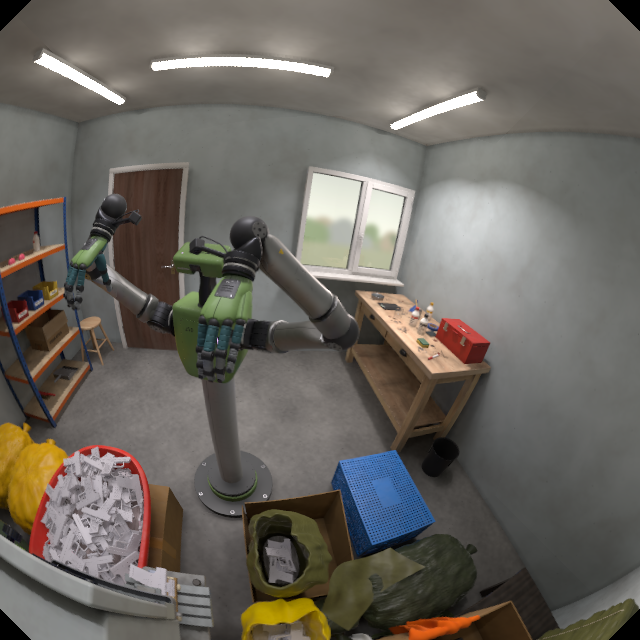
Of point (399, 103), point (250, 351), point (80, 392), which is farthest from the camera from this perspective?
point (250, 351)

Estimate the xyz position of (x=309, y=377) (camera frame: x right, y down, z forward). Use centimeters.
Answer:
(-11.2, 61.4, 272.5)

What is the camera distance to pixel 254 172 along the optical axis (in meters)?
2.180

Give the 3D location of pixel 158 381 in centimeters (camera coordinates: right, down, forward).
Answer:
(-161.0, 61.3, 219.4)

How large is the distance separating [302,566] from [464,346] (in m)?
1.775

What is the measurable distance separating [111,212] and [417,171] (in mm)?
2955

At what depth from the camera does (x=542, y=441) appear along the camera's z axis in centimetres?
110.3

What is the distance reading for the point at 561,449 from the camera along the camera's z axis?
0.947 metres

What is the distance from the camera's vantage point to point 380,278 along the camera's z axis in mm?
2877

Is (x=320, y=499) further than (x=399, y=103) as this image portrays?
No

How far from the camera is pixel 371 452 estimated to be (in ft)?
6.243

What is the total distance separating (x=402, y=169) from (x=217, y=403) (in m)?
2.812

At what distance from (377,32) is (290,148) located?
5.274ft

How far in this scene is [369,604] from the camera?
0.663 m

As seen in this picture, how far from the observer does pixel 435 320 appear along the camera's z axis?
7.748 feet

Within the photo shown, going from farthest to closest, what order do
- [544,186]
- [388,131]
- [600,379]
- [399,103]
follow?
[388,131] > [399,103] > [544,186] > [600,379]

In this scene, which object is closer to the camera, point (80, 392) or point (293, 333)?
point (293, 333)

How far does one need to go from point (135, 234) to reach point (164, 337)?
1195 millimetres

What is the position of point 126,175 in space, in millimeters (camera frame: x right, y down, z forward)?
(-1893, -1414, 1762)

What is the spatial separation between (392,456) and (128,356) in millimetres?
2878

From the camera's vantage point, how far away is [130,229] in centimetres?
201.3

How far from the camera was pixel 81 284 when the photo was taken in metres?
0.388

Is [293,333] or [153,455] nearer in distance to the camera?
[293,333]
